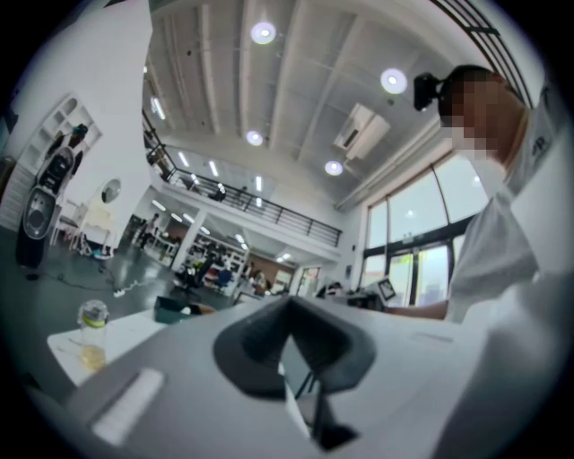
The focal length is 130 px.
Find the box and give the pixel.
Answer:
(169, 308)

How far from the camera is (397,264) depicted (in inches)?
104.12

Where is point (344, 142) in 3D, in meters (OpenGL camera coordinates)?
(1.445, 2.234, -2.934)

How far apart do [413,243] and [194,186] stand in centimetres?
742.7

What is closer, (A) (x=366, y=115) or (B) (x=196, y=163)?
(A) (x=366, y=115)

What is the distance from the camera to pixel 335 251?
185.82 inches

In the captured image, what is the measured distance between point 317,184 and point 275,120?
3083 mm

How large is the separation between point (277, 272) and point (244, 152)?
6.403 m

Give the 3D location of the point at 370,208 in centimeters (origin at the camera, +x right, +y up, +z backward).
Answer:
(304.1, 81.2, -447.3)

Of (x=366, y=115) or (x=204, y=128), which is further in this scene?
(x=204, y=128)

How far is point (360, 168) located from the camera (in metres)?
4.592

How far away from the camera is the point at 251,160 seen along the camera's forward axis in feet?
17.485

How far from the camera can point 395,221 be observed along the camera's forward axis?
3.173 m

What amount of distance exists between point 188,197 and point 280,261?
5.587m

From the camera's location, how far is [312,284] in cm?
564.9

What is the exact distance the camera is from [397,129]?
2791 millimetres

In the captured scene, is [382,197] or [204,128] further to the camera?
[204,128]

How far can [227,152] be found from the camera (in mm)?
5199
